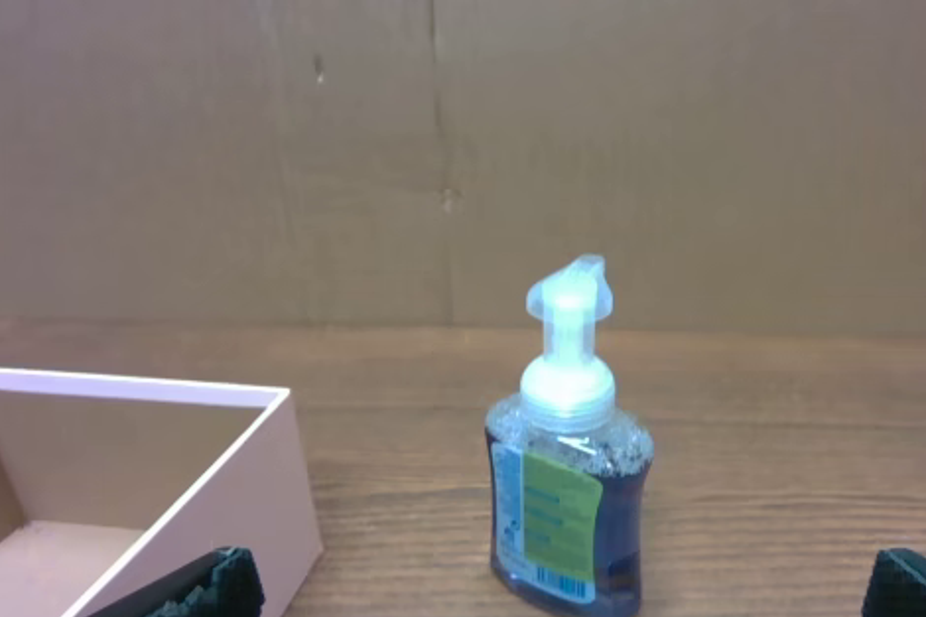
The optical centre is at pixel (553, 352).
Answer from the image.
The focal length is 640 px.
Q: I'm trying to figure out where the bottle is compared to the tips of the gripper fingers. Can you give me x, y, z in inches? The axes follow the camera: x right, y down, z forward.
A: (0.3, 0.2, 7.1)
